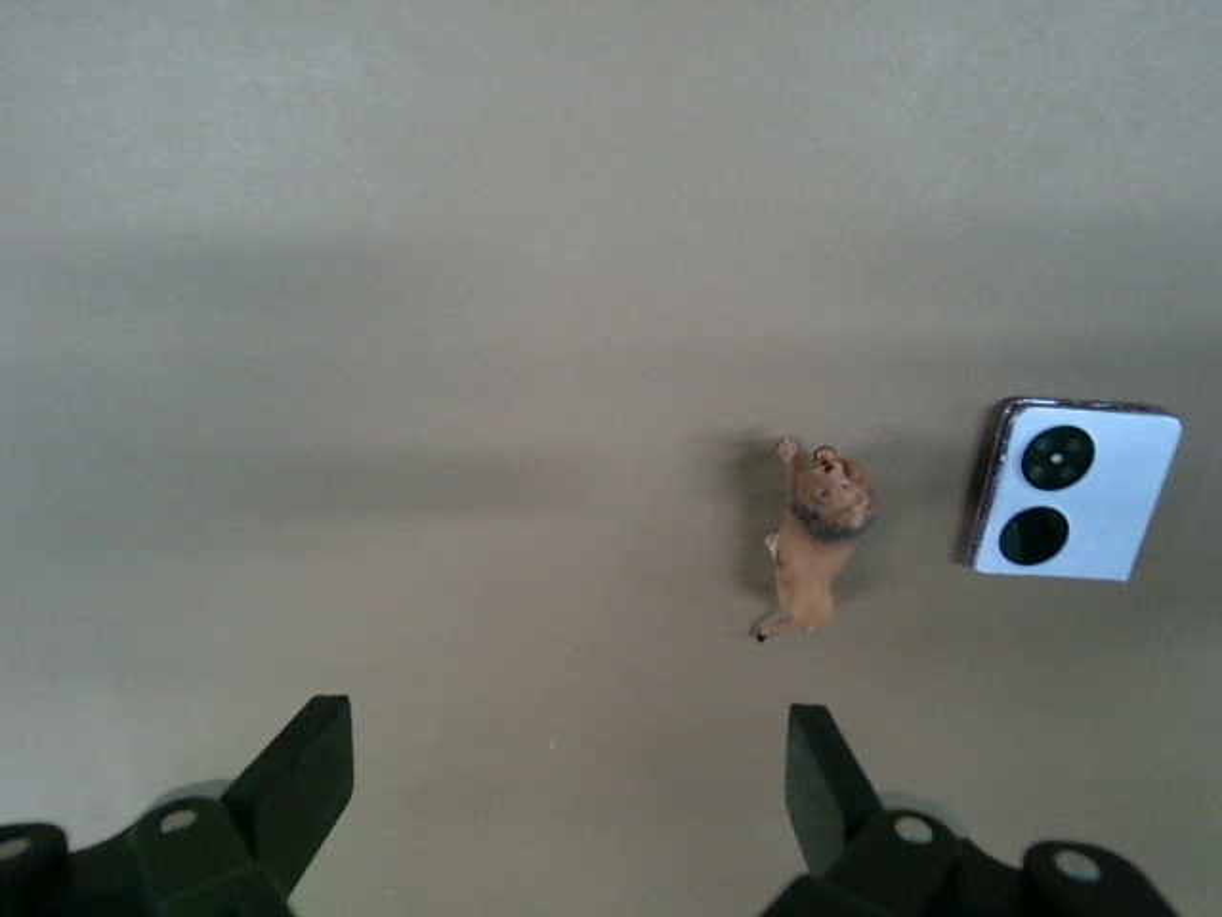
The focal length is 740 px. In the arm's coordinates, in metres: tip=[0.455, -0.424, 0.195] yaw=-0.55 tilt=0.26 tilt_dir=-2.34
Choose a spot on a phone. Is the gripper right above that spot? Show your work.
Phone: pixel (1072, 491)
Spot straight below the gripper: (618, 453)
Error right in the picture ~ 0.206 m
Error up in the picture ~ -0.013 m
Picture right, in the arm's axes = (cos(yaw), sin(yaw)) = (cos(-0.55), sin(-0.55)) = (0.853, -0.523)
Picture up, in the arm's axes = (-sin(yaw), cos(yaw)) = (0.523, 0.853)
Move = error right * picture right + error up * picture up = 0.206 * (0.853, -0.523) + (-0.013) * (0.523, 0.853) = (0.169, -0.119) m
Goal = tip + move = (0.455, -0.424) + (0.169, -0.119) = (0.624, -0.543) m
Distance to move = sqrt(0.169**2 + (-0.119)**2) = 0.207 m
Lined up (within 0.02 m)? 0.207 >= 0.02, so no
